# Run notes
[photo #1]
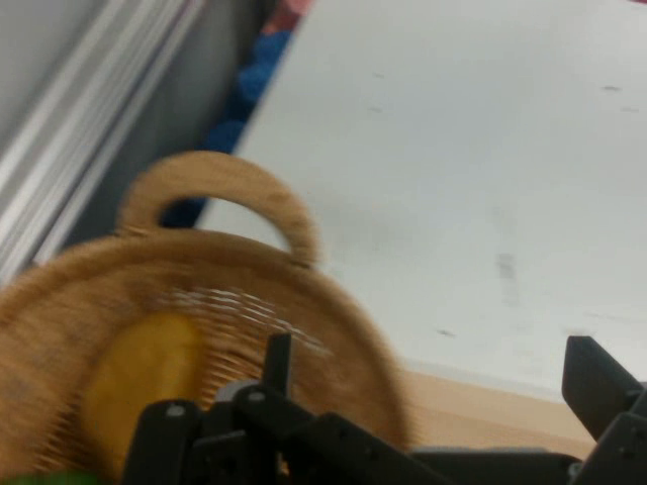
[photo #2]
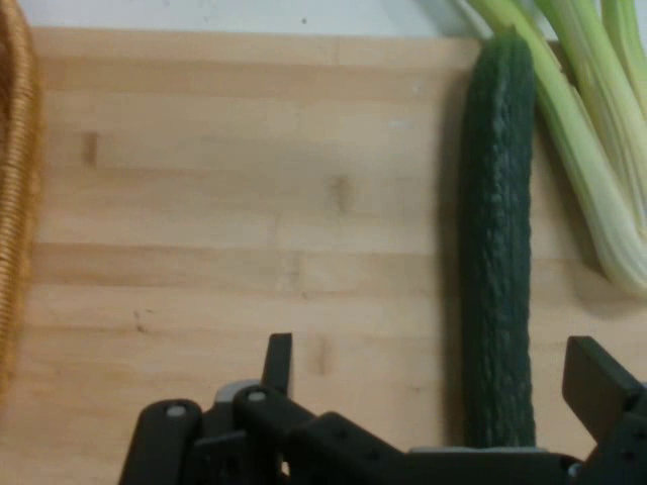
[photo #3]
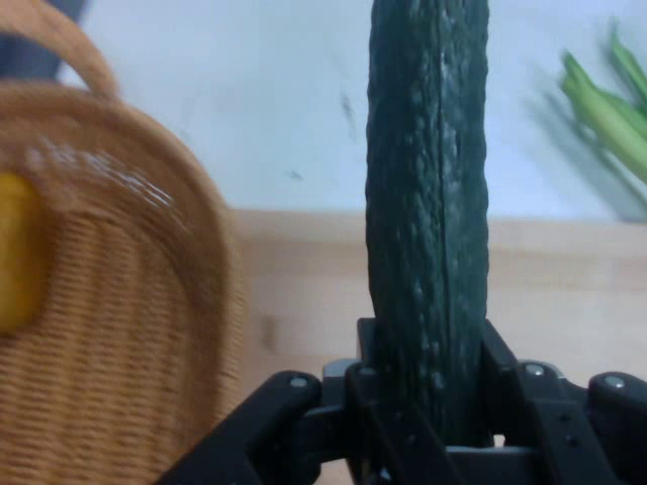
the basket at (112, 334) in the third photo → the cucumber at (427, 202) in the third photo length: 26 centimetres
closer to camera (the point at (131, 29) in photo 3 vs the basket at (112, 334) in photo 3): the basket at (112, 334) in photo 3
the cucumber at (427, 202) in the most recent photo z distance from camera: 14 centimetres
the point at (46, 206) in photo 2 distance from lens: 36 centimetres
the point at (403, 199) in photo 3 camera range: 14 centimetres
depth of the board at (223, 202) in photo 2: 36 centimetres
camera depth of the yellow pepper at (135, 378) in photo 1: 32 centimetres
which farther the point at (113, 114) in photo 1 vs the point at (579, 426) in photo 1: the point at (113, 114) in photo 1
